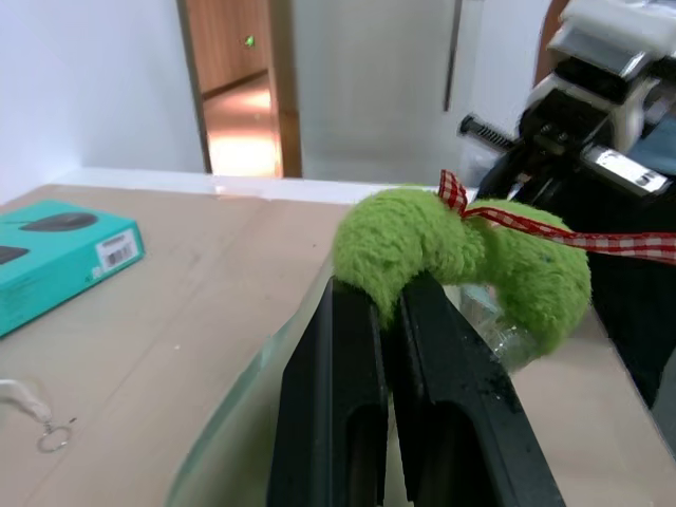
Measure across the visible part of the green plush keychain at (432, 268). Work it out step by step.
Physical size ~ 5.8 cm
Edge pixels: (336, 231), (576, 325)
Size in the image = sqrt((576 - 336)**2 + (325 - 231)**2) = 258 px
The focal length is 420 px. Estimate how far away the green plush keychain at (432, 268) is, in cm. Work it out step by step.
Distance from the camera = focal length * physical size / size in the image = 420 * 5.8 / 258 = 9.4 cm
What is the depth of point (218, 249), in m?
0.488
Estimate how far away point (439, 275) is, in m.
0.091
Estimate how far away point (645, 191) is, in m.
0.191
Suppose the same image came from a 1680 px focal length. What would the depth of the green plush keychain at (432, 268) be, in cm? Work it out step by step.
Distance from the camera = focal length * physical size / size in the image = 1680 * 5.8 / 258 = 37.8 cm
